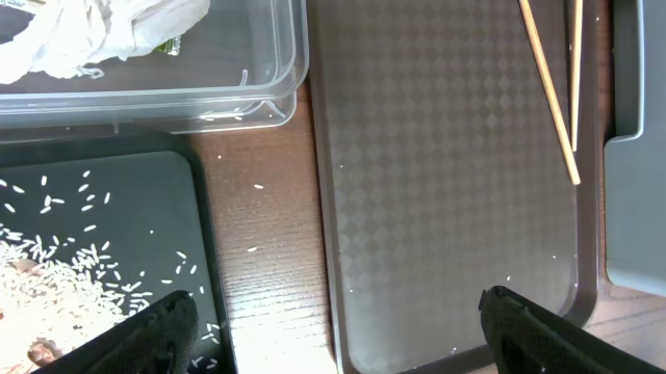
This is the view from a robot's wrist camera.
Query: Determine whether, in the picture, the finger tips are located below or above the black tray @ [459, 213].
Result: below
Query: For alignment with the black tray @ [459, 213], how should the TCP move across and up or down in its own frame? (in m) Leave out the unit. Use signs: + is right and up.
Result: (0.114, -0.086)
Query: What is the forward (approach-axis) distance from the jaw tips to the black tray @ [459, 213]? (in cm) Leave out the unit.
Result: 19.9
